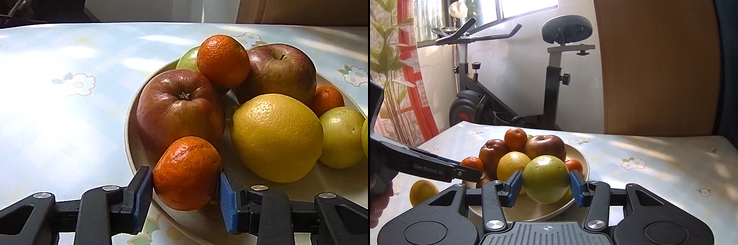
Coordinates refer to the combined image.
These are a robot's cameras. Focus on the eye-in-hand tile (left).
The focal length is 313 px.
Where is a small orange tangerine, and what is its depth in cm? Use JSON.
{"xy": [185, 173], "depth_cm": 14.2}
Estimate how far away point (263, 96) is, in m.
0.197
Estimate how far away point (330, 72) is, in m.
0.327
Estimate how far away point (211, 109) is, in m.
0.189
